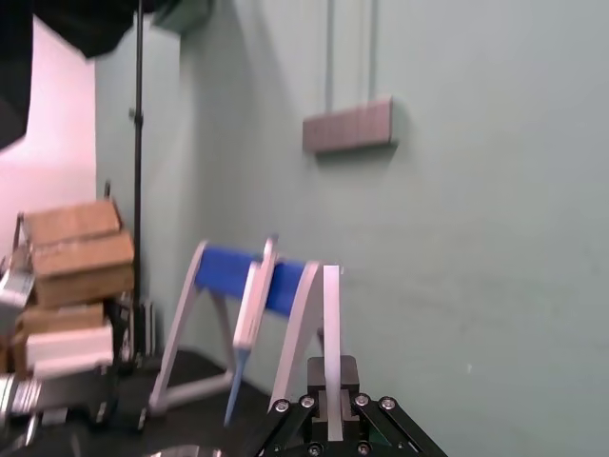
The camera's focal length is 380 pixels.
depth at the spot at [88, 88] = 2.4 meters.
estimated depth of the spot at [99, 303] = 1.7 meters.
spatial distance the spot at [99, 303] to the spot at [583, 188] = 1.8 meters.
the spot at [585, 403] depth from viewpoint = 0.6 meters.
